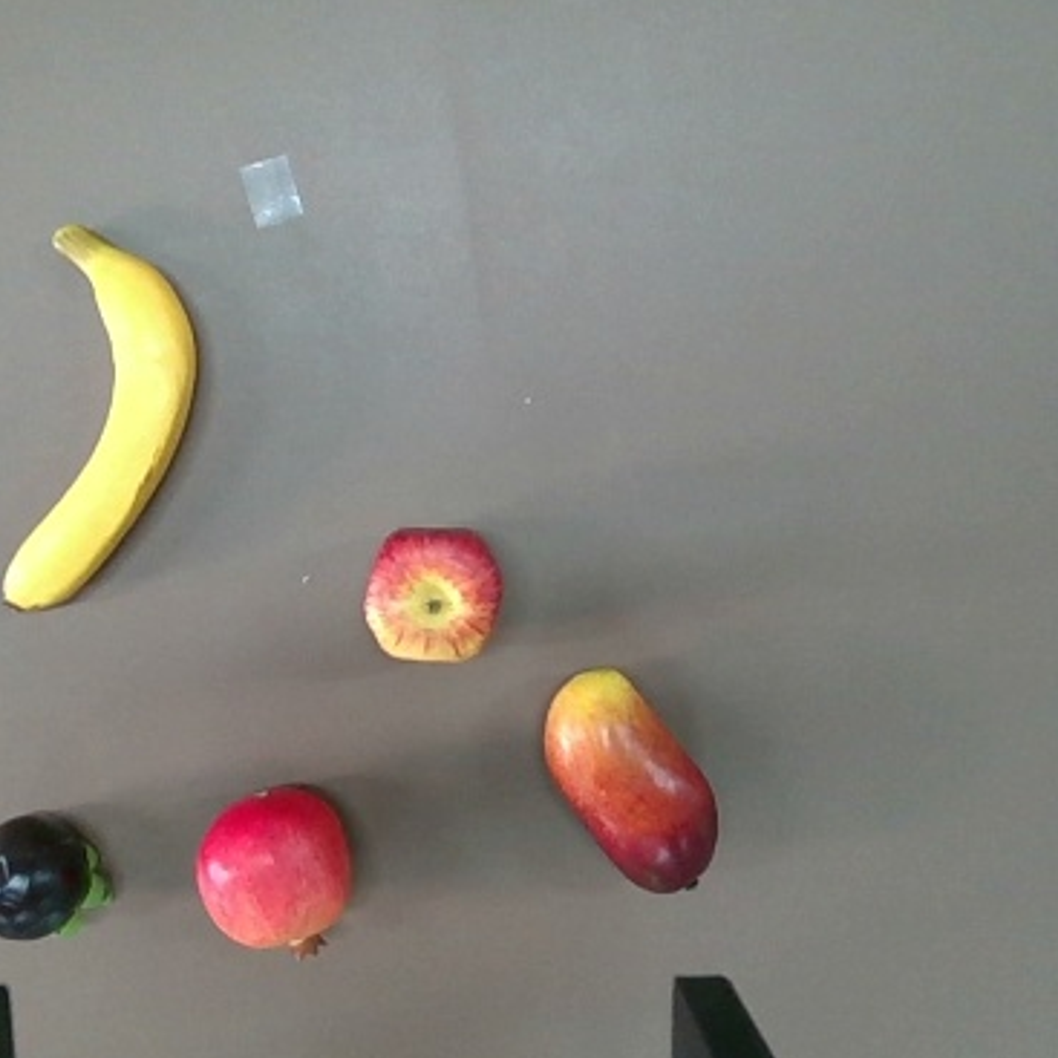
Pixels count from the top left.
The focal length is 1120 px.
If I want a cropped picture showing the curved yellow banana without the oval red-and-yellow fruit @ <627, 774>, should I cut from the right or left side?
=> right
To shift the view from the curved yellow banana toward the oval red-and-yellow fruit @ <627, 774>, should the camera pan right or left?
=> right
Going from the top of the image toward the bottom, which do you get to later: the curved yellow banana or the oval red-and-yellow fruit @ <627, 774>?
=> the oval red-and-yellow fruit
